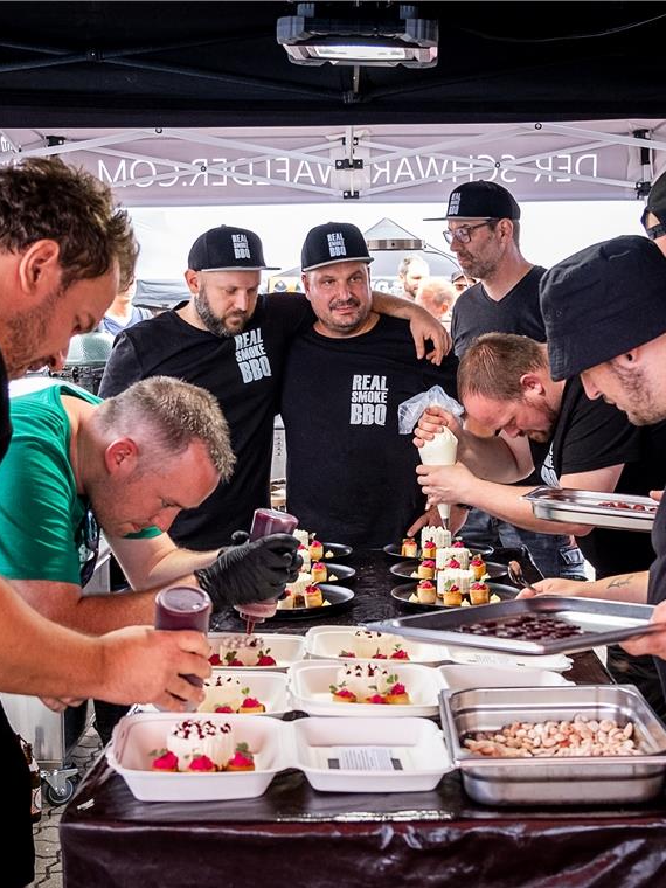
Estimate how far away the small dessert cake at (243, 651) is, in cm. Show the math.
Edges: (210, 660), (276, 659)
True size ≈ 17.2 cm
Apparent size = √((276 - 210)² + (660 - 659)²) = 66 px
Focal length ≈ 1140 px
Distance from the camera = focal length × true size / apparent size = 1140 × 17.2 / 66 = 297.1 cm
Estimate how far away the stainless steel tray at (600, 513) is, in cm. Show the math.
Edges: (527, 501), (657, 513)
True size ≈ 35.2 cm
Apparent size = √((657 - 527)² + (513 - 501)²) = 131 px
Distance from the camera = focal length × true size / apparent size = 1140 × 35.2 / 131 = 306.3 cm
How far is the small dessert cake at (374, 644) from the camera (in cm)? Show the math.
Edges: (338, 653), (409, 657)
True size ≈ 19.2 cm
Apparent size = √((409 - 338)² + (657 - 653)²) = 71 px
Distance from the camera = focal length × true size / apparent size = 1140 × 19.2 / 71 = 308.3 cm
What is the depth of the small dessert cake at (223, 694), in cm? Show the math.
Edges: (203, 692), (249, 691)
True size ≈ 10.3 cm
Apparent size = √((249 - 203)² + (692 - 691)²) = 46 px
Distance from the camera = focal length × true size / apparent size = 1140 × 10.3 / 46 = 255.3 cm
